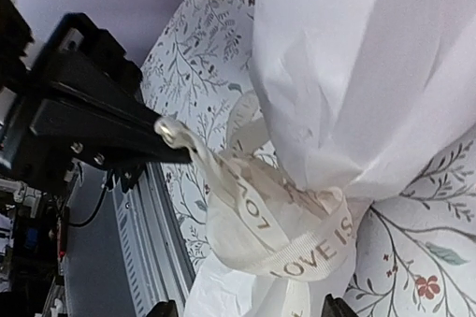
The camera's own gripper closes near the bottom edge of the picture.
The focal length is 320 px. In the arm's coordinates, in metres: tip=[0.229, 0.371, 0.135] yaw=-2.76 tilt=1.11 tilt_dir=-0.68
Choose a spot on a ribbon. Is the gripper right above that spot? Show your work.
Ribbon: at (307, 259)
Where the gripper would land: (388, 295)
Gap right in the picture ≈ -0.011 m
Gap up in the picture ≈ 0.023 m
Picture right, in the arm's axes = (cos(yaw), sin(yaw)) = (cos(-2.76), sin(-2.76)) = (-0.928, -0.372)
Picture up, in the arm's axes = (-sin(yaw), cos(yaw)) = (0.372, -0.928)
Move = gap right · picture right + gap up · picture up = -0.011 · (-0.928, -0.372) + 0.023 · (0.372, -0.928) = (0.019, -0.017) m
New position = tip + move = (0.229, 0.371) + (0.019, -0.017) = (0.248, 0.354) m
Distance to move = √(0.019² + (-0.017)²) = 0.025 m
Lined up (within 0.02 m)? 0.025 ≥ 0.02, so no
